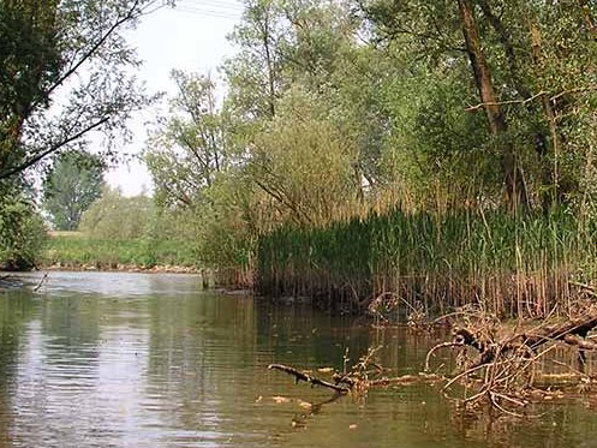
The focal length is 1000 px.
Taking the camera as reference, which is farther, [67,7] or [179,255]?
[179,255]

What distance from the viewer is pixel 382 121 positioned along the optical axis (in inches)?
1642

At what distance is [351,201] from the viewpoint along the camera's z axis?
25442 millimetres

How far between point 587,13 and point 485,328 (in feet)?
26.1

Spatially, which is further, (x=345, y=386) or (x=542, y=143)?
(x=542, y=143)

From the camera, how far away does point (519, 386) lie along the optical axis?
30.6ft

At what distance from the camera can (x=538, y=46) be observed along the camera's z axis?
62.8ft

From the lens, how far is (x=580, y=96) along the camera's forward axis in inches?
533

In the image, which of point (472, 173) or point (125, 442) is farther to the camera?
point (472, 173)

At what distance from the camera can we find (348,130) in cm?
3970

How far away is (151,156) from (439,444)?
1875 inches

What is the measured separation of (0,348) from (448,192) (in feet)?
31.9

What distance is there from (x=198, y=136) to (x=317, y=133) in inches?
947

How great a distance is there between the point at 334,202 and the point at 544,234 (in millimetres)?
12695

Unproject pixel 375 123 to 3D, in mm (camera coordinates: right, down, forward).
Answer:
(3196, -4197, 41324)

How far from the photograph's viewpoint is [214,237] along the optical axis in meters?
34.8

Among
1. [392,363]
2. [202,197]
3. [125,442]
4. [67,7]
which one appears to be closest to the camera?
[125,442]

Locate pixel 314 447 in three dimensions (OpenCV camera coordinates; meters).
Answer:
(0.11, 1.60, 7.16)

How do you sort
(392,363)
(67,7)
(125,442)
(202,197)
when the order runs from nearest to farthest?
(125,442), (392,363), (67,7), (202,197)

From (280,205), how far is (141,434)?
23.2 m

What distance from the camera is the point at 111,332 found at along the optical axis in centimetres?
1671

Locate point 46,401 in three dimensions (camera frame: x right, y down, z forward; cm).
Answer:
(-226, 159, 911)

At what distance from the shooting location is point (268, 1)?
1968 inches
